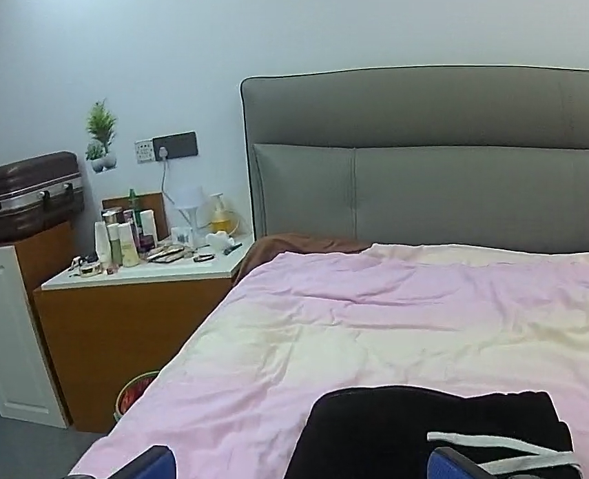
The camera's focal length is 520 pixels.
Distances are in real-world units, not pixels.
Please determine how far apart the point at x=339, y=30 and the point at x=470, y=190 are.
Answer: 65.6 cm
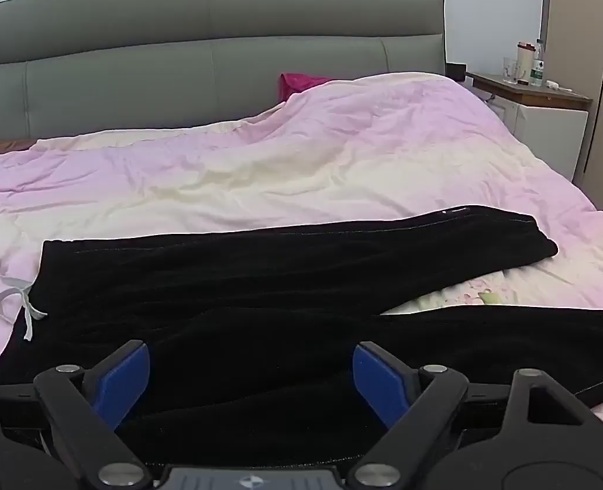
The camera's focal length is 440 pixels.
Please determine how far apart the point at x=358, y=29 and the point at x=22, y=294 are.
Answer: 140.3 cm
